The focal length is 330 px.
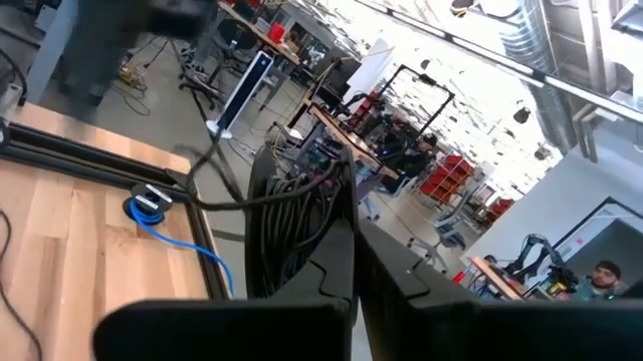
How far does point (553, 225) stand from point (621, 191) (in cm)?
75.5

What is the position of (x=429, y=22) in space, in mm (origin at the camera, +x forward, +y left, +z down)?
(4222, -1433, -2037)

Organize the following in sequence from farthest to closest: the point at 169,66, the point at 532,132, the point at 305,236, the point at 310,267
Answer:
the point at 532,132 → the point at 169,66 → the point at 305,236 → the point at 310,267

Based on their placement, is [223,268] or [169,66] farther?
[169,66]

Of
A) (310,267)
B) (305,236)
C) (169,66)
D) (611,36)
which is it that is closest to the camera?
(310,267)

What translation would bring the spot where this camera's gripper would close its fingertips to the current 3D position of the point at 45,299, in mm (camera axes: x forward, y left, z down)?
(237, 305, 112)

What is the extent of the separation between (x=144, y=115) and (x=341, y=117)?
6.465 ft

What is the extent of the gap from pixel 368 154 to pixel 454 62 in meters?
2.25

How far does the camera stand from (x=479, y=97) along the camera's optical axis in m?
4.46

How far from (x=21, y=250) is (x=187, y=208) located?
27.2cm

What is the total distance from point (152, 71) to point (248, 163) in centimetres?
152.8

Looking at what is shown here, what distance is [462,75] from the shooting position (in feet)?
14.68

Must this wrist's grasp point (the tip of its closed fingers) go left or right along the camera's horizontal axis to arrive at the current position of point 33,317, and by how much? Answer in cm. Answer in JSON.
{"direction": "left", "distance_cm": 30.1}

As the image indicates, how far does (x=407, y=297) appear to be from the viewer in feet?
0.19

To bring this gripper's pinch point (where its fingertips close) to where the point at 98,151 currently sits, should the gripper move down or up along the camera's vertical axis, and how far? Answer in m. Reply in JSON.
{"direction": "up", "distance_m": 0.064}

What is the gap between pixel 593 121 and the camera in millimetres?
3801

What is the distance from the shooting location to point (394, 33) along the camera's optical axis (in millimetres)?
4593

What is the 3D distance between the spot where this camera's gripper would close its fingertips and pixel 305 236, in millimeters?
18

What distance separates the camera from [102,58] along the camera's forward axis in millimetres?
137

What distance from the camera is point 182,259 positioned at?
1.703 ft

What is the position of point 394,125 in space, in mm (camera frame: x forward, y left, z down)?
(3523, -806, -567)

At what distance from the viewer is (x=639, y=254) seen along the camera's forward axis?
3.35m

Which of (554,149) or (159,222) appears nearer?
(159,222)

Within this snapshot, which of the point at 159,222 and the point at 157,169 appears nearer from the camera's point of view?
the point at 159,222

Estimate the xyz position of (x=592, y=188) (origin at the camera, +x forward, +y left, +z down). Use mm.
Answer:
(3771, -3195, 118)

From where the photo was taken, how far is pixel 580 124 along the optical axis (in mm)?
3808

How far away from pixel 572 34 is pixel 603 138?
1.44m
